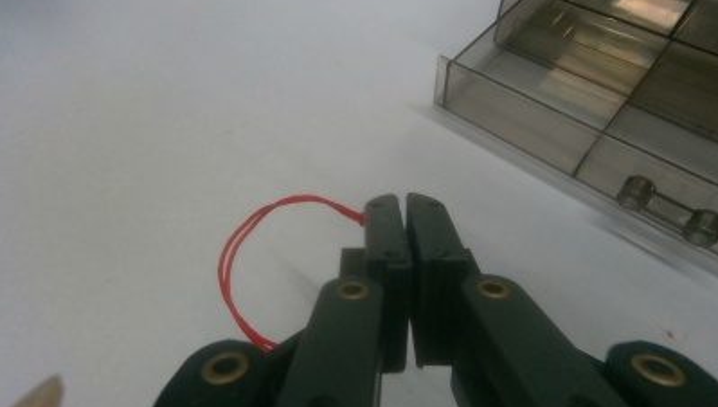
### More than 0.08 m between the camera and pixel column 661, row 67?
yes

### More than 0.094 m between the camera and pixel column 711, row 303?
yes

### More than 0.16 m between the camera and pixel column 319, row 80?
yes

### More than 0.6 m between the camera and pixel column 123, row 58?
no

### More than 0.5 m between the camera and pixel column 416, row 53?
no

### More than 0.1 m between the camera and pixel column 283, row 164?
yes

